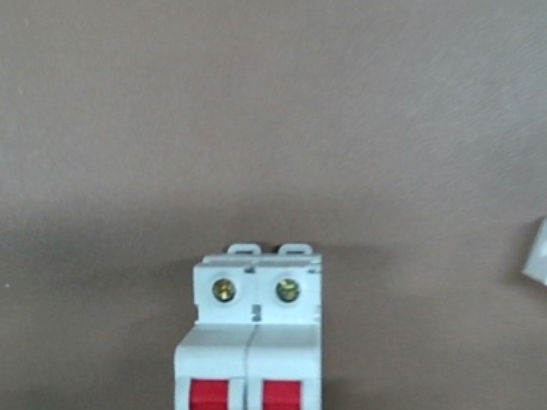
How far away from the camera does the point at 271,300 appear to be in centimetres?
15.8

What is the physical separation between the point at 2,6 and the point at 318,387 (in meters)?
0.168

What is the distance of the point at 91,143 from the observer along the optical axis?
0.202 metres

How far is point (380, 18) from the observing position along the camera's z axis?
19.1 cm

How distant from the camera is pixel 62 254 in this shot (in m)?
0.206

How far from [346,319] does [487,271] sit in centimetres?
5.1

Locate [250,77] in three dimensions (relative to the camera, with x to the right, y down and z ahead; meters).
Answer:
(-0.008, -0.043, 0.196)

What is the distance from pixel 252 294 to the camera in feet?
0.522

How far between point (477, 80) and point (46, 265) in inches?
6.45

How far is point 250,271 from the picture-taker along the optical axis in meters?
0.162

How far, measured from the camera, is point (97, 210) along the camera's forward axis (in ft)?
0.669

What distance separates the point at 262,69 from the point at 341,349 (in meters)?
0.101

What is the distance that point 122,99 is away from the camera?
0.201m

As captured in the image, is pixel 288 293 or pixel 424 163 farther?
pixel 424 163

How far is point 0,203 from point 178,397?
0.368ft

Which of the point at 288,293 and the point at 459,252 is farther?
the point at 459,252

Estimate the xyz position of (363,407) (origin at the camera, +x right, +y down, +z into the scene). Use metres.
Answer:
(0.032, 0.073, 0.200)

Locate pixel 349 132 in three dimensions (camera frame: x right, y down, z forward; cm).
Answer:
(2.6, -2.4, 19.4)

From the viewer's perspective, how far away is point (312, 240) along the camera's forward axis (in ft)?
0.648

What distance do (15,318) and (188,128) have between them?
9.5 cm
